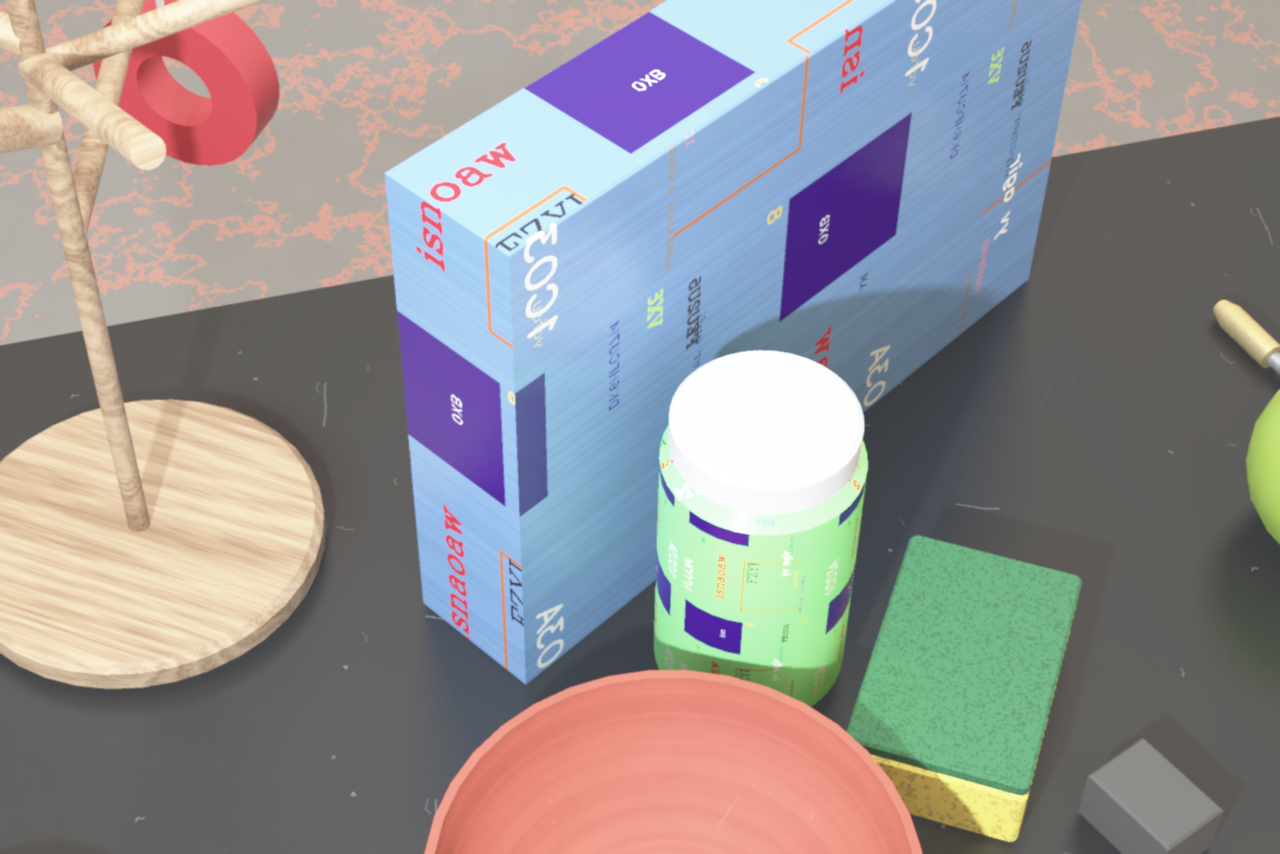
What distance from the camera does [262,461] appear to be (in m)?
0.838

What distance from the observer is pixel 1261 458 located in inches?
31.55

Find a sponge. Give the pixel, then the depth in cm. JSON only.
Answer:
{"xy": [965, 683], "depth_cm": 74.4}

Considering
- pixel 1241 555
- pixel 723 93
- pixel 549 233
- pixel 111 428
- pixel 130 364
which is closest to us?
pixel 549 233

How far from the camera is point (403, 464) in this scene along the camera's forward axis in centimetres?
85.7

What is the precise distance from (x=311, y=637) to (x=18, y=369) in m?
0.191

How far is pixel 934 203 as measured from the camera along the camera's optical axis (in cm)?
82.8

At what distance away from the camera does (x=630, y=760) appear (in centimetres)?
73.2

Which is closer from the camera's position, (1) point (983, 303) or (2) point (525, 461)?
(2) point (525, 461)

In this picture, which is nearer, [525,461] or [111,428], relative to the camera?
[525,461]

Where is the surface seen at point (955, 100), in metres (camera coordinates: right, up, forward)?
(0.115, 0.119, 0.797)

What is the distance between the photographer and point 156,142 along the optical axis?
584mm

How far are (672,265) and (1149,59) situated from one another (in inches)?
70.86

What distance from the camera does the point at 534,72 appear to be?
2355mm

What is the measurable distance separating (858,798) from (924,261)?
9.31 inches

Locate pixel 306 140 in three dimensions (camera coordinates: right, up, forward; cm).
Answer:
(-34.6, 29.7, 226.9)

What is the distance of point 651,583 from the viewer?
0.817 m

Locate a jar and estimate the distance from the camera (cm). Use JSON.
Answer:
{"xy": [759, 522], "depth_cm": 69.3}

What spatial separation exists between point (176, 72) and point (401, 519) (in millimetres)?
1617
